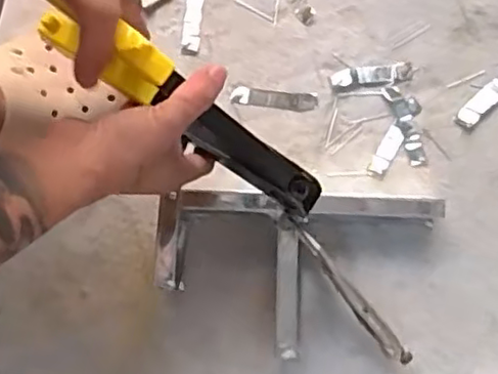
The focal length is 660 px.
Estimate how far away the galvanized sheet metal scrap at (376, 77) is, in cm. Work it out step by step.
Endpoints: (329, 82), (413, 68)
Actual size ≈ 8.5 cm
Size in pixels = √((413 - 329)² + (82 - 68)²) = 85 px
Depth = focal length · actual size / size in pixels = 660 · 8.5 / 85 = 66.0 cm
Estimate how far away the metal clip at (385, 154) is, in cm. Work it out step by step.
Endpoints: (399, 128), (373, 175)
Actual size ≈ 5.2 cm
Size in pixels = √((399 - 373)² + (175 - 128)²) = 54 px
Depth = focal length · actual size / size in pixels = 660 · 5.2 / 54 = 63.6 cm
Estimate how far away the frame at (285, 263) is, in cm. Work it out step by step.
Endpoints: (159, 207), (444, 216)
Actual size ≈ 25.2 cm
Size in pixels = √((444 - 159)² + (216 - 207)²) = 285 px
Depth = focal length · actual size / size in pixels = 660 · 25.2 / 285 = 58.4 cm
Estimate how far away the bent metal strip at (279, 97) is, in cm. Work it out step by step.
Endpoints: (230, 94), (318, 104)
Actual size ≈ 8.7 cm
Size in pixels = √((318 - 230)² + (104 - 94)²) = 89 px
Depth = focal length · actual size / size in pixels = 660 · 8.7 / 89 = 64.5 cm
